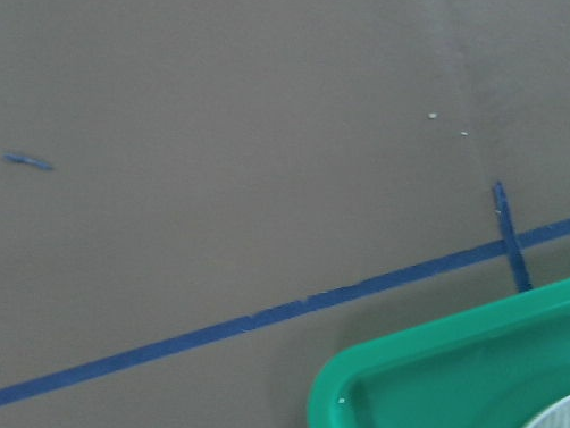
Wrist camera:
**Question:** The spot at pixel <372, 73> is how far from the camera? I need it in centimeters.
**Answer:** 34 centimeters

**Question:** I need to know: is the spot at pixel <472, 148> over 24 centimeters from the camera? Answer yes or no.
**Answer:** yes

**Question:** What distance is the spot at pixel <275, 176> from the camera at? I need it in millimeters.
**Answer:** 331 millimeters

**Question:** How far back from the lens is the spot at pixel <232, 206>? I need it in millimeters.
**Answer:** 329 millimeters

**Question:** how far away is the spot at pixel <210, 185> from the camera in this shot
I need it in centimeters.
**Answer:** 33 centimeters

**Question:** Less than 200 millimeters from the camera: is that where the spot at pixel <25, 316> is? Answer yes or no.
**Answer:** no

